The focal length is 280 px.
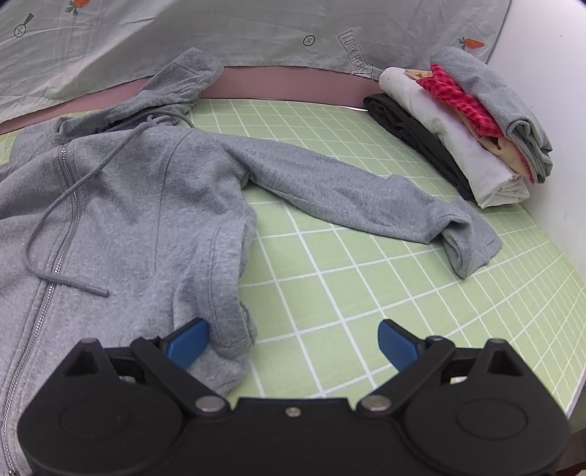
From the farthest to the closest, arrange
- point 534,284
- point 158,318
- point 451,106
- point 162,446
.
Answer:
point 451,106 → point 534,284 → point 158,318 → point 162,446

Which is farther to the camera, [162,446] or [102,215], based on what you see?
[102,215]

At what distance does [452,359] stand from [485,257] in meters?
0.305

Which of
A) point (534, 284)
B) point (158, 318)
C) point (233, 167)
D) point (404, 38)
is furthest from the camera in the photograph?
point (404, 38)

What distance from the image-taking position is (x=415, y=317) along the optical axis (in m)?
0.225

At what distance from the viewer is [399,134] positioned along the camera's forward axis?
1.710 feet

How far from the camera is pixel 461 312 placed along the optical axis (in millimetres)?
240

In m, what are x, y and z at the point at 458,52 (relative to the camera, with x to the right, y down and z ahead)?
(0.306, -0.352, 0.375)

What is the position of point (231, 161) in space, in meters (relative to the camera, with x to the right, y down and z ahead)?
(-0.061, -0.076, 0.272)

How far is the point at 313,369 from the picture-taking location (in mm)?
177

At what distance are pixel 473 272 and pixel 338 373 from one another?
0.729 feet

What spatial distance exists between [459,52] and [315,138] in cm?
33.9

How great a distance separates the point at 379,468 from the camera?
0.035 meters

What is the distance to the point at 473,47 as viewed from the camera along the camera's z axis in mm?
484

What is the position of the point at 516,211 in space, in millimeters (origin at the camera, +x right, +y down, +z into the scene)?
(488, -66, 476)

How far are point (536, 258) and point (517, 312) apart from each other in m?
0.202

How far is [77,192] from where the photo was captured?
0.687ft

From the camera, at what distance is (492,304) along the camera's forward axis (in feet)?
0.847

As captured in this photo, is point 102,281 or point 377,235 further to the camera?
point 377,235

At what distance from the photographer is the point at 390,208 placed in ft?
1.005

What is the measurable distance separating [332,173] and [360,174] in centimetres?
4.5

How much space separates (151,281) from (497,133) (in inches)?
18.12
